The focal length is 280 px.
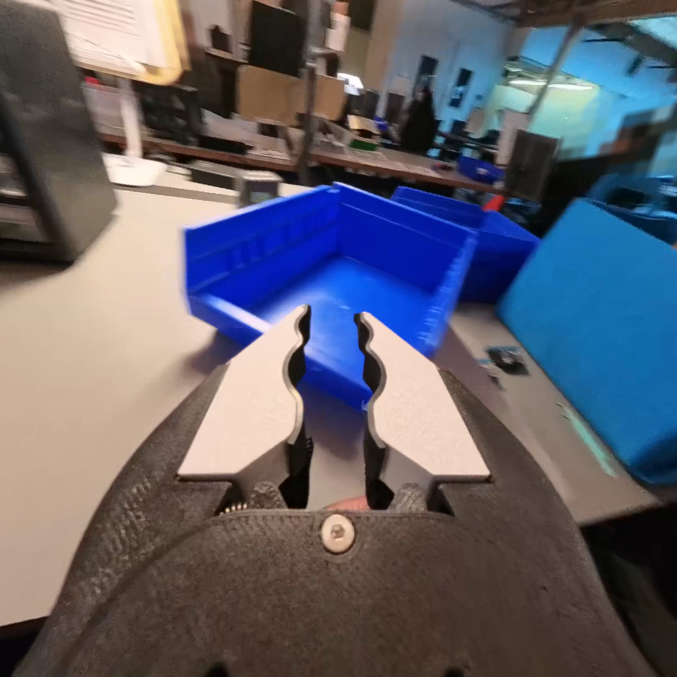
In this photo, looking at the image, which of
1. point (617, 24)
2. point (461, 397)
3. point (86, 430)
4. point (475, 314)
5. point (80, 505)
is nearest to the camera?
point (461, 397)

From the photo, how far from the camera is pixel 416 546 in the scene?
49mm

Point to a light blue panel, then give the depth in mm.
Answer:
(593,311), 456 mm

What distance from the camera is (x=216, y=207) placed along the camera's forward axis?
0.520m

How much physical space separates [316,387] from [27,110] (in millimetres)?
349

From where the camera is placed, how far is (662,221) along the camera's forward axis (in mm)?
555

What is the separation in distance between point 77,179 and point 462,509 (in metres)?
0.461

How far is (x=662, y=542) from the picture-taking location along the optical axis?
67.8 centimetres

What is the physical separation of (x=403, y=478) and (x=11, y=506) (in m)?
0.230

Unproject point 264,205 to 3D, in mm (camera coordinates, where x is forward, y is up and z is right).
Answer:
(291, 136, -76)

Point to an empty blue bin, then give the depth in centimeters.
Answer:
[366, 234], 43.9 centimeters

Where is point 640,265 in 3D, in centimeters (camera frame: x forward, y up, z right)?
(39.8, 10.2, 42.3)

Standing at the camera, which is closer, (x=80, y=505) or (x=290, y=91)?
(x=80, y=505)

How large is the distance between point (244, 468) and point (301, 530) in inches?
0.81

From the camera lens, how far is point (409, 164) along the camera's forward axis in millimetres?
1987

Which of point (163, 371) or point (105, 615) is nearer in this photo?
point (105, 615)

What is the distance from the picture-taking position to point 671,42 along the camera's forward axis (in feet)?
15.134

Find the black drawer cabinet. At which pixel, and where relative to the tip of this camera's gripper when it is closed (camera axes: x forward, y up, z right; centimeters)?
[47, 146], offset (11.8, 16.8, -27.6)

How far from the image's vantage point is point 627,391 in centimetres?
40.8

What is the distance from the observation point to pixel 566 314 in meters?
0.502
